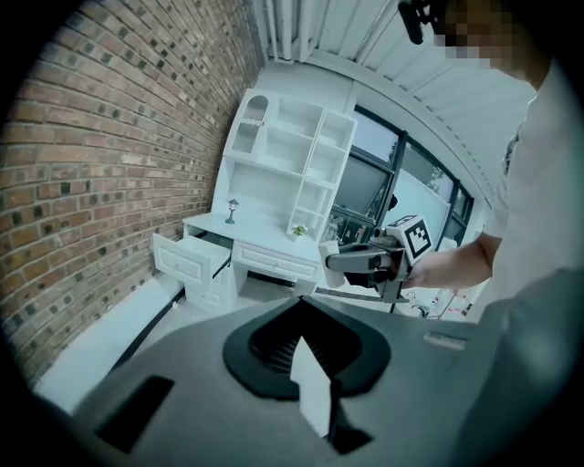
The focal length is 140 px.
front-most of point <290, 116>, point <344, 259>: Point <344, 259>.
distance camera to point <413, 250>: 7.3 inches.
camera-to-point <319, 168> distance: 50.3 inches.
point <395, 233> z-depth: 8.3 inches.
